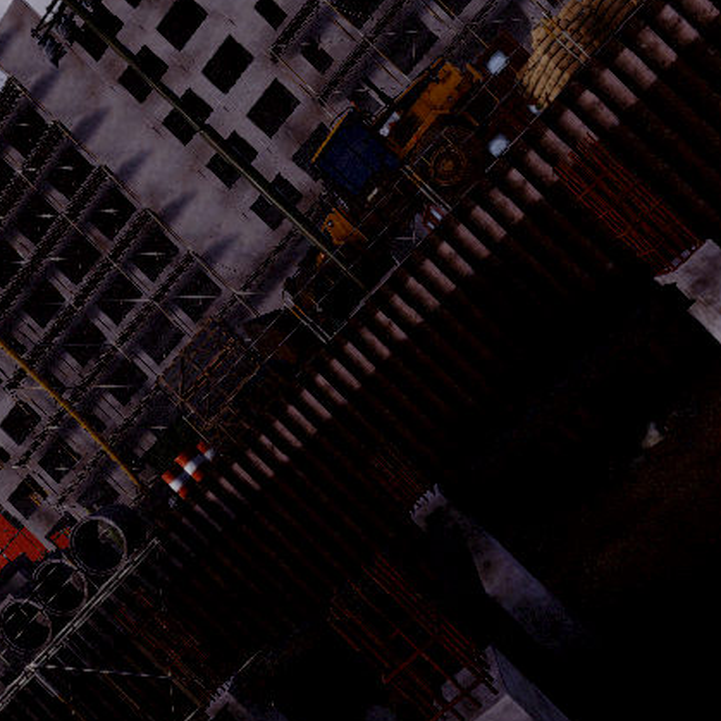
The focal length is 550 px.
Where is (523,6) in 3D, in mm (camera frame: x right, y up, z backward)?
(9117, 20146, -35951)

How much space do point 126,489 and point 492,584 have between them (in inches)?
1397

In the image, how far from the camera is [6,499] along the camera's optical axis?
38.1 meters

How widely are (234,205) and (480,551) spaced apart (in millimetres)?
32943

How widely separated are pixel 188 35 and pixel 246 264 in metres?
17.4

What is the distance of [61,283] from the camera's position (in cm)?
3730

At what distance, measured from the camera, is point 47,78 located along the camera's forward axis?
1470 inches

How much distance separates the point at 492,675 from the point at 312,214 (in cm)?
3492

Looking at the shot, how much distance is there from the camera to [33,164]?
36477mm

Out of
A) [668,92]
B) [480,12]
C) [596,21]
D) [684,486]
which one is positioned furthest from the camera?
[480,12]

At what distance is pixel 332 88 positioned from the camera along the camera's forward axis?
36.0m

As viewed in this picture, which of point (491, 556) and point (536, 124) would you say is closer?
point (491, 556)

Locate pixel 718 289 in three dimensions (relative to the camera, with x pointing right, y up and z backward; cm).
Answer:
(478, 87, -819)

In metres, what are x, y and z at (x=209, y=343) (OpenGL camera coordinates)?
(-3.95, 0.38, -13.96)

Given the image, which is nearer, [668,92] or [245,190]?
[668,92]

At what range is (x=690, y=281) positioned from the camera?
323 inches

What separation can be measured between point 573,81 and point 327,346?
7.35 m

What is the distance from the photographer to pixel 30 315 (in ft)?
124

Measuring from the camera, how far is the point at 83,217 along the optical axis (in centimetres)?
3742

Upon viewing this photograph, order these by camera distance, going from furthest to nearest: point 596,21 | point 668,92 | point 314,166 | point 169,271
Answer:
point 169,271 > point 314,166 > point 596,21 > point 668,92

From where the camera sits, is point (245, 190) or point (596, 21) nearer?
point (596, 21)

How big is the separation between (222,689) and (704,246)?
998cm

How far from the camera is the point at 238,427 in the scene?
1389 cm
